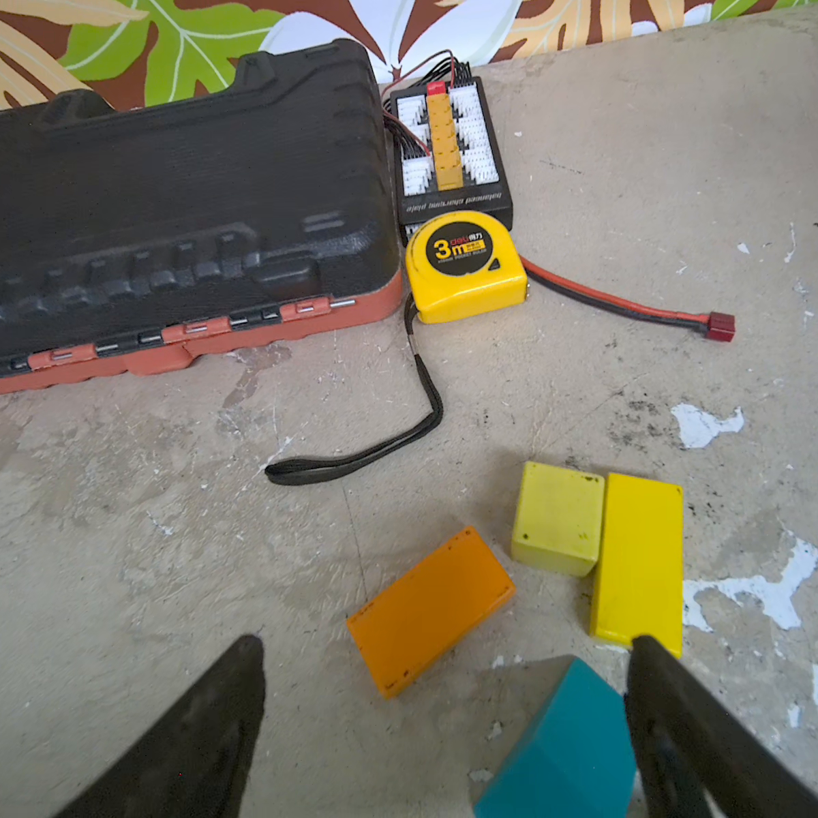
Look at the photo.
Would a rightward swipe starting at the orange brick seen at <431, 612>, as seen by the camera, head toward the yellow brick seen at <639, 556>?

Yes.

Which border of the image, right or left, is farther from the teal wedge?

Left.

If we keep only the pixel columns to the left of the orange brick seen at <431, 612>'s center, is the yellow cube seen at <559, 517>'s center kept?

No.

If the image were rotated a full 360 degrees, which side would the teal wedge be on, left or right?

Right.

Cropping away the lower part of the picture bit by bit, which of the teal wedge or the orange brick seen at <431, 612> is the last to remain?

The orange brick.

